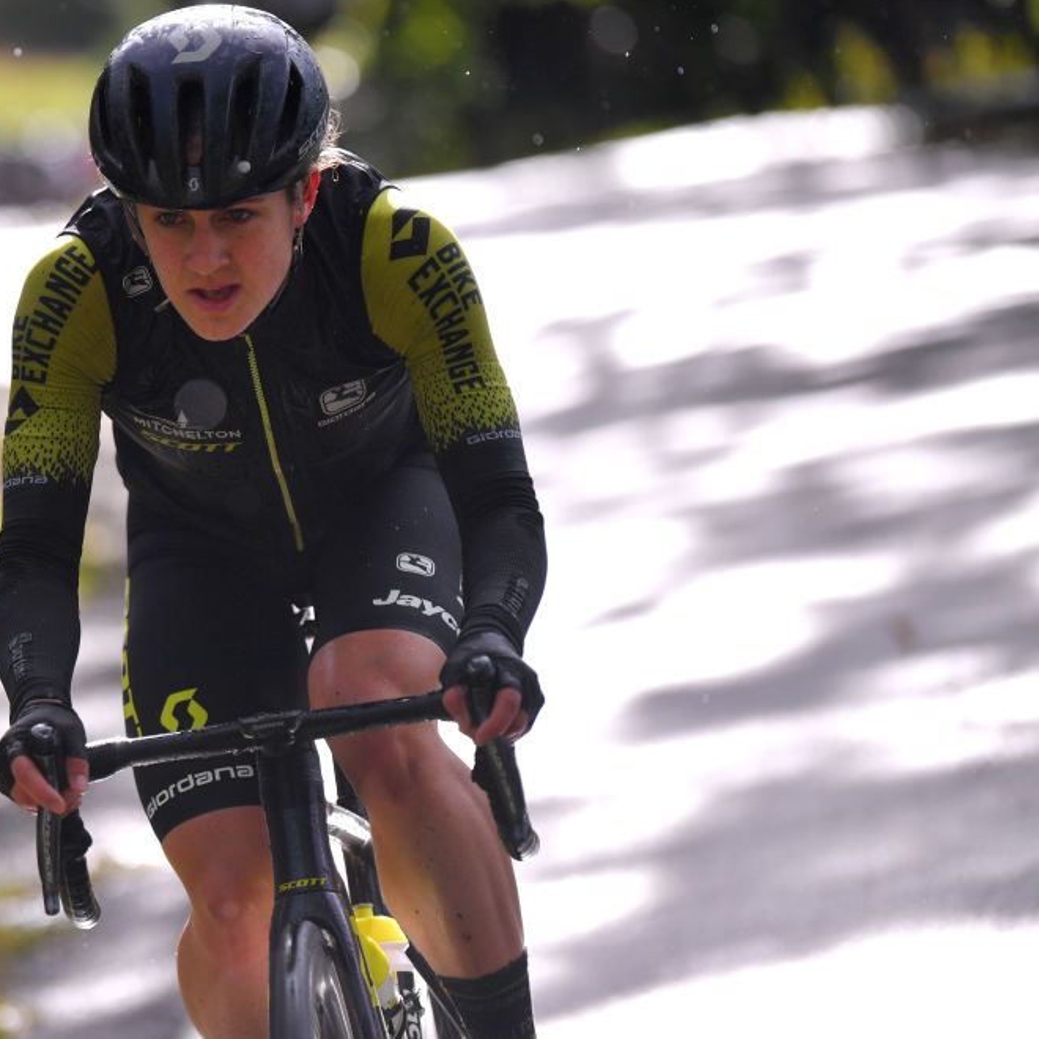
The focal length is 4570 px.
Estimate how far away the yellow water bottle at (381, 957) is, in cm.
746.5
